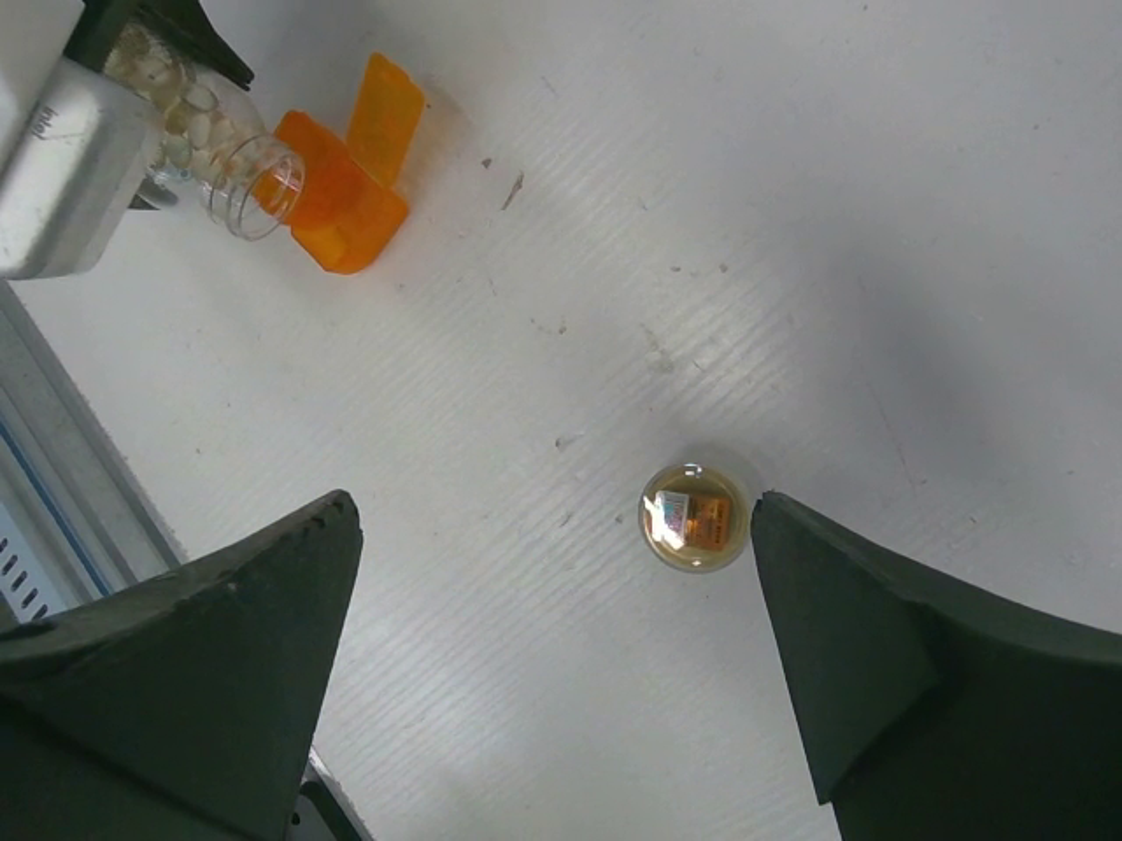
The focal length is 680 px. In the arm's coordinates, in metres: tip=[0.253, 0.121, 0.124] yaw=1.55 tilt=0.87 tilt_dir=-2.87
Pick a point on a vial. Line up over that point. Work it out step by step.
Vial: at (695, 515)
Spot straight below the gripper: (653, 457)
Gap right in the image ≈ 0.017 m
Gap up in the image ≈ -0.019 m
Image right, in the arm's axes = (cos(yaw), sin(yaw)) = (cos(1.55), sin(1.55)) = (0.021, 1.000)
Image up, in the arm's axes = (-sin(yaw), cos(yaw)) = (-1.000, 0.021)
Move = gap right * image right + gap up * image up = 0.017 * (0.021, 1.000) + (-0.019) * (-1.000, 0.021) = (0.019, 0.017) m
Goal = tip + move = (0.253, 0.121) + (0.019, 0.017) = (0.272, 0.138) m
Distance to move = sqrt(0.019^2 + 0.017^2) = 0.025 m
Lined up already (within 0.02 m)? 0.025 >= 0.02, so no
